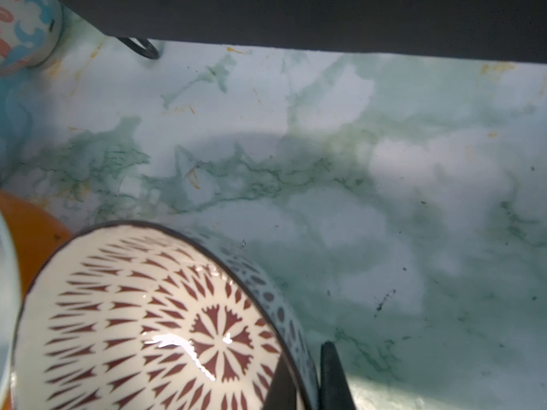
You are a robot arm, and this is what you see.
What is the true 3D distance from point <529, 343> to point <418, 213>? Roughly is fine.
6 cm
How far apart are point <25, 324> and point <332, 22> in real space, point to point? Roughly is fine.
15 cm
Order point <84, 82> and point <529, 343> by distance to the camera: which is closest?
point <529, 343>
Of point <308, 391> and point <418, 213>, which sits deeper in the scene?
point <418, 213>
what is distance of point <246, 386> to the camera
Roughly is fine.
8 cm
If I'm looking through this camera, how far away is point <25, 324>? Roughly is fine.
11 cm
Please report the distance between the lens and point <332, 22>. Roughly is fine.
10 cm
